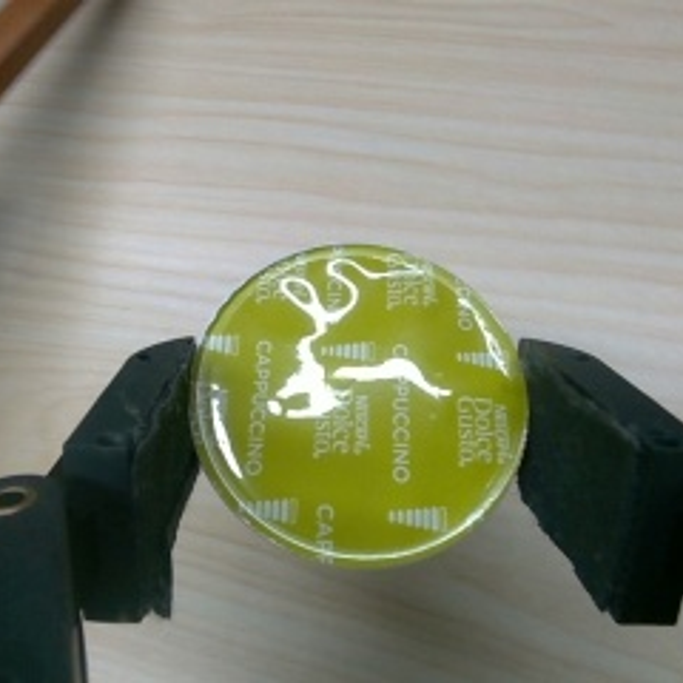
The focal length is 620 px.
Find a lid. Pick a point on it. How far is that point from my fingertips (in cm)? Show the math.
Where the fingertips would meet: pixel (349, 377), depth: about 11.2 cm
Lid: pixel (362, 399), depth: about 8.2 cm
Ahead = object depth - fingertip depth = 8.2 - 11.2 = -3.0 cm
Right of the fingertips: about -0.1 cm
Down from the fingertips: about 0.1 cm
Total distance = sqrt(ahead^2 + right^2 + down^2) = sqrt((-3.0)^2 + (-0.1)^2 + 0.1^2) = 3.0 cm
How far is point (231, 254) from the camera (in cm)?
18.7
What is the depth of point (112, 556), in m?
0.068
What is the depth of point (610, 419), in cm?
7.0
